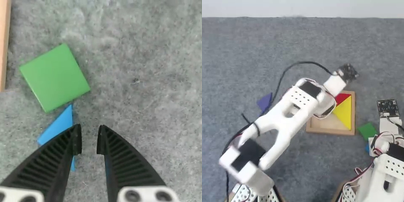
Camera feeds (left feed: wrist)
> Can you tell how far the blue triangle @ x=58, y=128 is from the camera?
around 130 millimetres
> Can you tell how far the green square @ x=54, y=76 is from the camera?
around 126 millimetres
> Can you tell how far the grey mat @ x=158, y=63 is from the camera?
around 146 millimetres
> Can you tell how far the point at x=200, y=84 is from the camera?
around 153 millimetres
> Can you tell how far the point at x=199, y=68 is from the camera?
around 151 millimetres
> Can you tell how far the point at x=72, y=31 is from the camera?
around 133 millimetres
